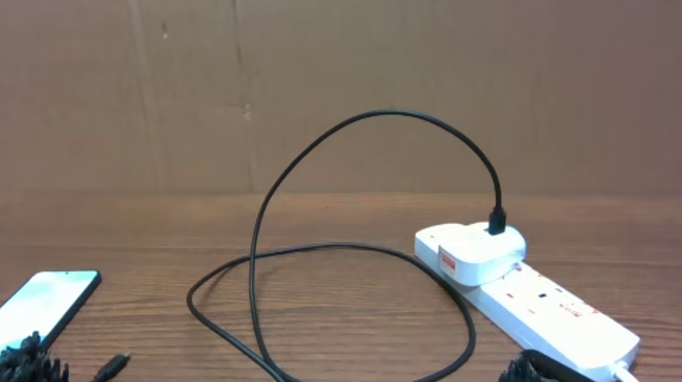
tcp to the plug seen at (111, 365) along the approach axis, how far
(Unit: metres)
about 0.198 metres

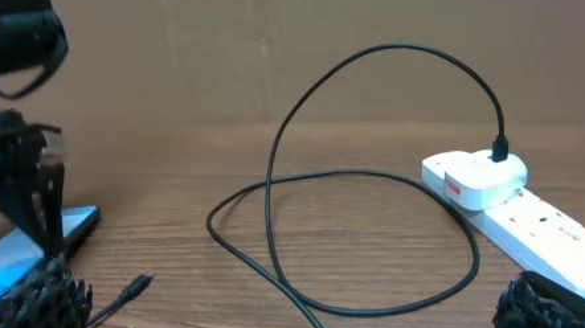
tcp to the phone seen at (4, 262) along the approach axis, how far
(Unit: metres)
about 0.207 metres

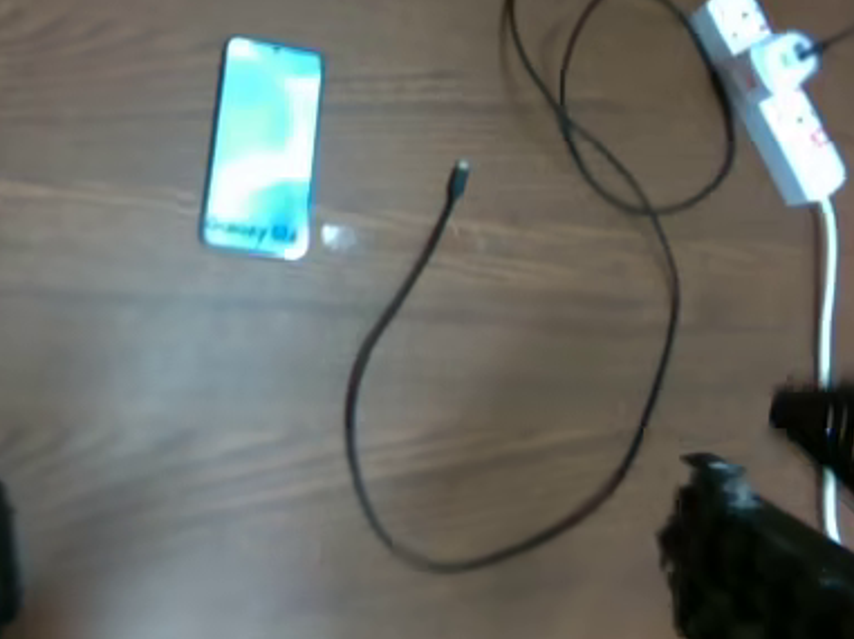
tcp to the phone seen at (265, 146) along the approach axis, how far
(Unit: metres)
about 0.437 metres

